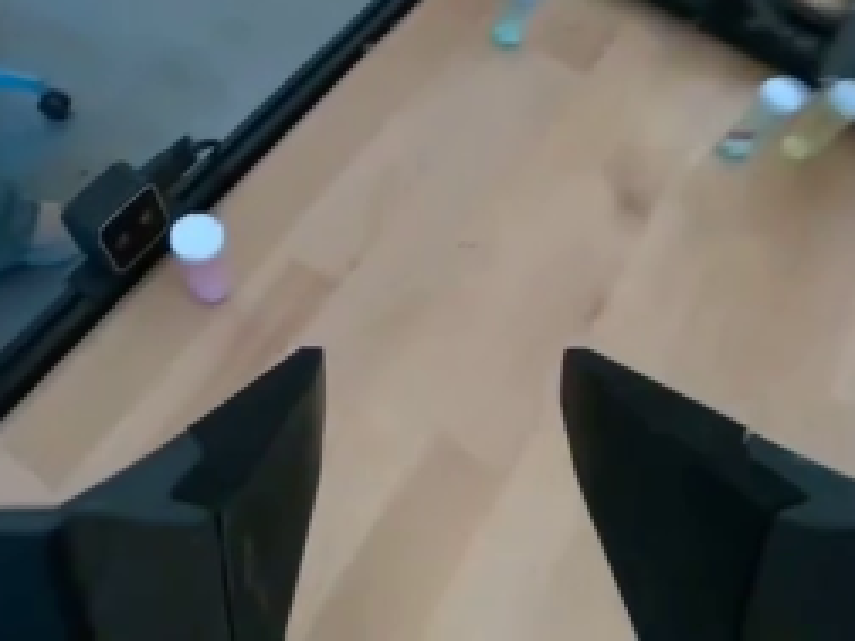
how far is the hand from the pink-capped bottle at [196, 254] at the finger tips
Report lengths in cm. Right now, the pink-capped bottle at [196, 254] is 24.2 centimetres from the gripper tips.
